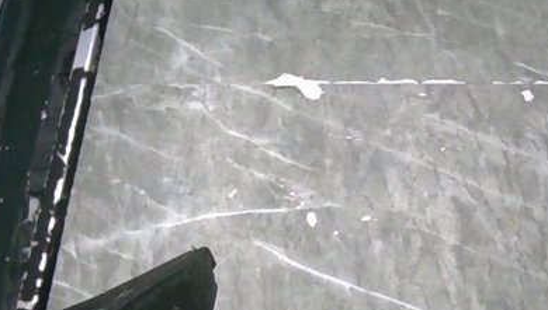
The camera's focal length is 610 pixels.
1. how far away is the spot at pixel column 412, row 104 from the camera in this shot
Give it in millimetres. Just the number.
346
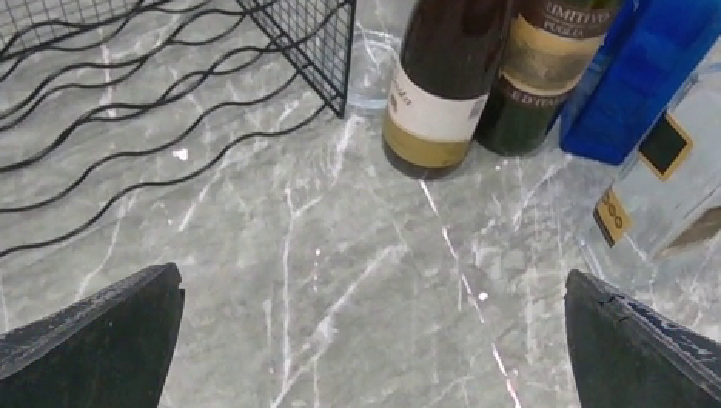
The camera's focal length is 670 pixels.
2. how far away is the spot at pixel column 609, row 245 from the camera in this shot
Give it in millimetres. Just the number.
485
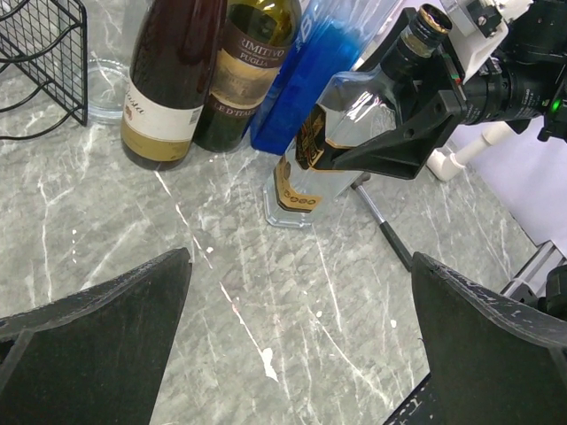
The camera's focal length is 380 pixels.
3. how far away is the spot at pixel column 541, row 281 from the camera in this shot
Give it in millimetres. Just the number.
653
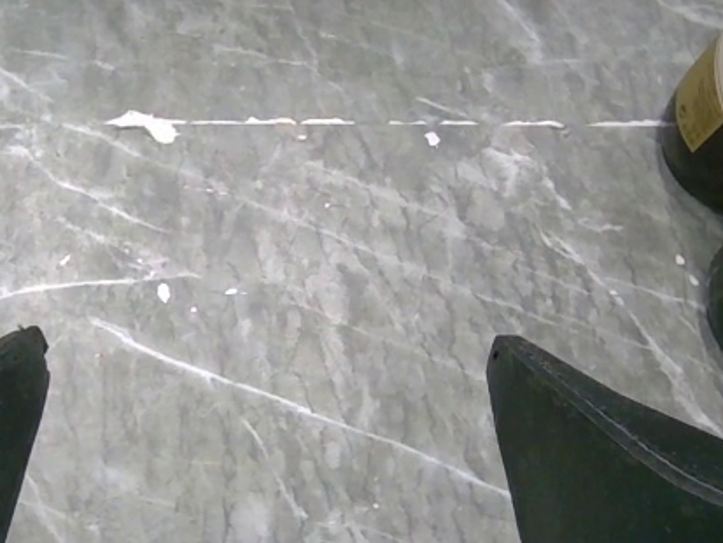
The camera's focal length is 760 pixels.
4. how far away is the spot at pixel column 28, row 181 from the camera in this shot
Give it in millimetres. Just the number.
333
